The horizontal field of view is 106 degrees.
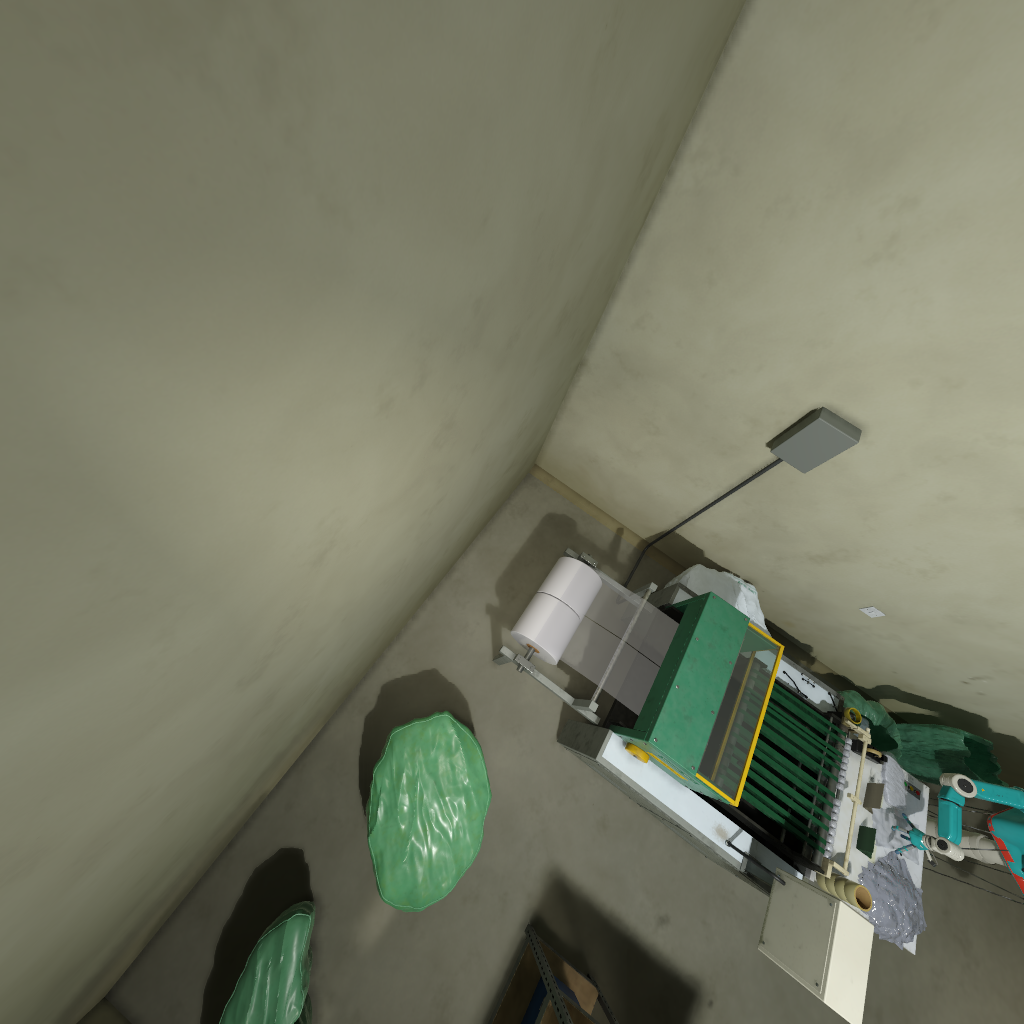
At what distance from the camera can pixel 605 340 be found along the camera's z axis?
2122 mm

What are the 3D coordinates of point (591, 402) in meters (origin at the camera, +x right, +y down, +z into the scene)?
(0.516, -0.711, 2.502)

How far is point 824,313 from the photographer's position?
4.922ft

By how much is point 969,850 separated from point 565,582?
252.5cm

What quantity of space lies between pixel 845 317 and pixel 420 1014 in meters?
3.776

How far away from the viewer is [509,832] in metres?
2.341

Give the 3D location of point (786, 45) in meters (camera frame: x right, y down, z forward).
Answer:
(0.791, -1.345, 1.111)

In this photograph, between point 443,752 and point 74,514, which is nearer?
point 74,514

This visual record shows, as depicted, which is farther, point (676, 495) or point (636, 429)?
point (676, 495)

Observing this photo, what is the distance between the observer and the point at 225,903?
2002 millimetres

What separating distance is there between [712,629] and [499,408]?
4.975 ft

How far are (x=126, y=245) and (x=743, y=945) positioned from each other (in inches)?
152.61

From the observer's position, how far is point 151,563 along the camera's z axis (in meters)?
0.522

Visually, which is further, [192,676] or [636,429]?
[636,429]

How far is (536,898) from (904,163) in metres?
3.606

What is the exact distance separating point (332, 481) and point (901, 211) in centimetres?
186.7

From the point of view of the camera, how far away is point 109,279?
12.35 inches

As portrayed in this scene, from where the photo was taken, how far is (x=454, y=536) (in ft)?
7.419

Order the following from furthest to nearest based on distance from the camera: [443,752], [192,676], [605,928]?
[605,928], [443,752], [192,676]

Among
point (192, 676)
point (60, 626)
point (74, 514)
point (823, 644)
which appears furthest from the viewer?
point (823, 644)

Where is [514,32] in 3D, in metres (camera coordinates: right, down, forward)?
(0.003, -0.622, 0.500)

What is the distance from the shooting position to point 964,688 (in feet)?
8.073

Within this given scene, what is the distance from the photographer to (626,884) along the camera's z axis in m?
2.344
